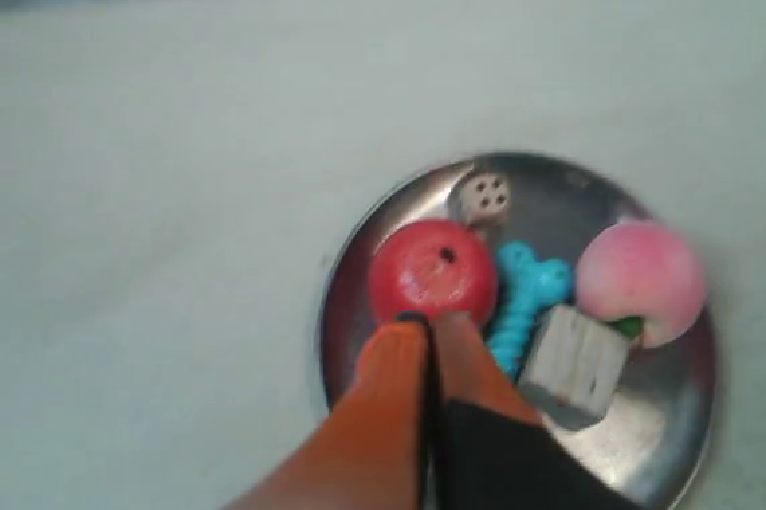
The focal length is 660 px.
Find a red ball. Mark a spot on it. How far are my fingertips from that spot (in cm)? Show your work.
Where the fingertips would meet: at (436, 360), depth ≈ 12.0 cm
Red ball: at (432, 271), depth ≈ 38.8 cm
Ahead = object depth - fingertip depth = 38.8 - 12.0 = 26.8 cm
Right of the fingertips ≈ 0.2 cm
Down from the fingertips ≈ 2.0 cm
Straight-line distance = √(ahead² + right² + down²) = √(26.8² + 0.2² + 2.0²) = 26.9 cm
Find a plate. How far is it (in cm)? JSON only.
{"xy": [658, 416], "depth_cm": 43.1}
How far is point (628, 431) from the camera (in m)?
0.42
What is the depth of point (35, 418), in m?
0.39
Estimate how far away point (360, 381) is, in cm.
9.1
